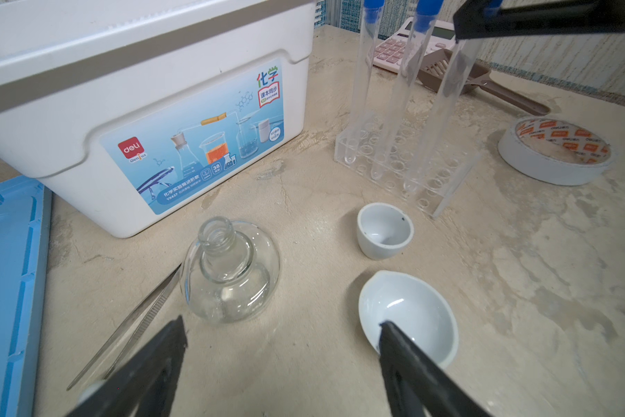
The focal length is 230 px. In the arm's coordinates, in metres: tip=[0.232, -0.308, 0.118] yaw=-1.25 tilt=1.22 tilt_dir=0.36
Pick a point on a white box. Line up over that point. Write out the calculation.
White box: at (68, 119)
Going straight down, the gripper lands at: (291, 380)
Gap right in the image ≈ -0.140 m
Gap up in the image ≈ 0.120 m
Image right, in the arm's axes = (cos(yaw), sin(yaw)) = (cos(-1.25), sin(-1.25)) = (0.315, -0.949)
Image up, in the arm's axes = (-sin(yaw), cos(yaw)) = (0.949, 0.315)
Move = gap right × image right + gap up × image up = -0.140 × (0.315, -0.949) + 0.120 × (0.949, 0.315) = (0.070, 0.171) m
New position = tip + move = (0.232, -0.308) + (0.070, 0.171) = (0.302, -0.137) m
Length of the move = √(0.070² + 0.171²) = 0.185 m
Lined up to begin with (within 0.02 m)? 0.185 ≥ 0.02, so no
